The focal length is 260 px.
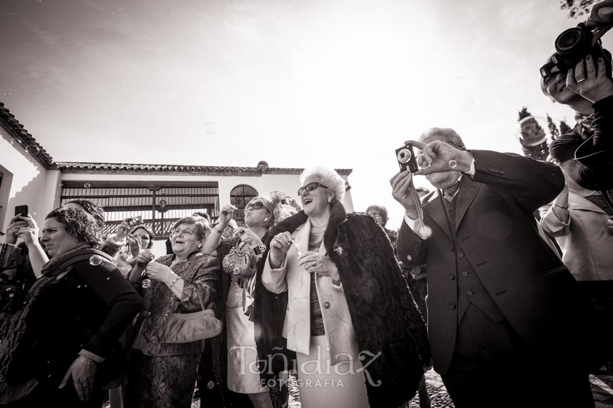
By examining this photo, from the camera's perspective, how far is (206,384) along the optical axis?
2799 millimetres

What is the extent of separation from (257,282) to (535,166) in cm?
199

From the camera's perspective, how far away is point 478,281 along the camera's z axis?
1.49 metres

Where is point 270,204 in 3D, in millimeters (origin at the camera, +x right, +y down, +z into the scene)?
(-431, 8, 3141)

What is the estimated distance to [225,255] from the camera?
9.51 feet

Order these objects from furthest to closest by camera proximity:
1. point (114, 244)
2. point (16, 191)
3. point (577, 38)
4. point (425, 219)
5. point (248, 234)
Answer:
point (16, 191) → point (114, 244) → point (248, 234) → point (425, 219) → point (577, 38)

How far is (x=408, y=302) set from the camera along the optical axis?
6.31ft

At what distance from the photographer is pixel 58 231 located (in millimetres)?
2186

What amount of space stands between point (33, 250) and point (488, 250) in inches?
154

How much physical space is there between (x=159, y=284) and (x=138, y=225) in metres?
1.53

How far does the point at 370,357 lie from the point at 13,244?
369 centimetres

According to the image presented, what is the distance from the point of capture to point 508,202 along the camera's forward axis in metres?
1.56

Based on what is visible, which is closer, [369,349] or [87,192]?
[369,349]

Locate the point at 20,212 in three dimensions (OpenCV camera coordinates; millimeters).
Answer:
(-2944, 91, 2688)

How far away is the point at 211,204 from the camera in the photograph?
16125mm

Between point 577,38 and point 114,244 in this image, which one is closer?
point 577,38

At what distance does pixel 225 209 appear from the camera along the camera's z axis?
9.63ft

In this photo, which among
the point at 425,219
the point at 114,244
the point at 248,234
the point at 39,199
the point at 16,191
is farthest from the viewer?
the point at 39,199

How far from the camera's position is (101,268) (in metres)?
2.09

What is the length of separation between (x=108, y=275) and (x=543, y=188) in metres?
2.99

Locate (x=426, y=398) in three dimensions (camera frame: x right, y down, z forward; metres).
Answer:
(1.33, 2.17, 2.90)

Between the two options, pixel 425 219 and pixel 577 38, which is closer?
pixel 577 38

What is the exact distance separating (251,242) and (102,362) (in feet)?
4.44
